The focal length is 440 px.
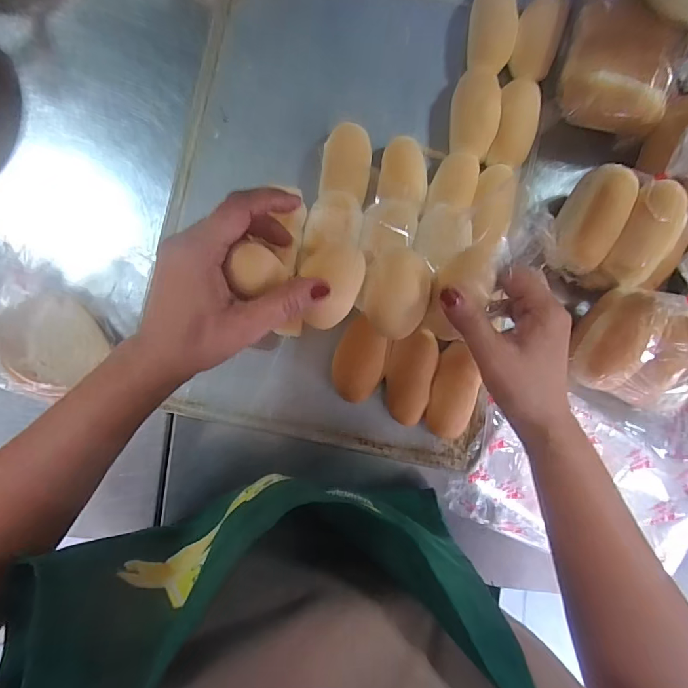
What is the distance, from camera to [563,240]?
39.2 centimetres

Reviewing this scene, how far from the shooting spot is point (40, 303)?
0.379 meters

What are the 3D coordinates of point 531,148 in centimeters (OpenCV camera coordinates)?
(17.6, -18.4, 41.7)

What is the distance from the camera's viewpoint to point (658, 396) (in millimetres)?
377

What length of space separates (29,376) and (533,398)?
37.9 cm

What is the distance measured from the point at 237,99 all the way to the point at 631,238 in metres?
0.372

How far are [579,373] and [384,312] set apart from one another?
20.4 cm

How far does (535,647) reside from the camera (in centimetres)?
23.2

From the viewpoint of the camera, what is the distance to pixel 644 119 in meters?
0.382

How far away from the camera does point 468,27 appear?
422mm

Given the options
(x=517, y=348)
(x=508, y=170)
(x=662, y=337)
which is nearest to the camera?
(x=517, y=348)

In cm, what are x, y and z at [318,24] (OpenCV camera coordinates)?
(-2.4, -30.2, 42.0)

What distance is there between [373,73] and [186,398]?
14.02 inches

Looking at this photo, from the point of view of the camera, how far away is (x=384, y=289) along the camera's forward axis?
294mm

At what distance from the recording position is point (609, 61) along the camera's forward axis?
0.377m

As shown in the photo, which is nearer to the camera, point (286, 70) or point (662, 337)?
point (662, 337)

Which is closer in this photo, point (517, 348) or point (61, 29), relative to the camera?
point (517, 348)

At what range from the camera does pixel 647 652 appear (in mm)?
257

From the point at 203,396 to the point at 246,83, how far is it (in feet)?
0.971

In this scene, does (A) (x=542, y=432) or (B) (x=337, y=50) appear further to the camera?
(B) (x=337, y=50)

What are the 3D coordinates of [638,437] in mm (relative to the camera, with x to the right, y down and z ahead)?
(268, 85, 404)

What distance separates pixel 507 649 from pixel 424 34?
1.615ft

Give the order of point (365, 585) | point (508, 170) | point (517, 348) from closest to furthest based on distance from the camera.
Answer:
point (365, 585)
point (517, 348)
point (508, 170)
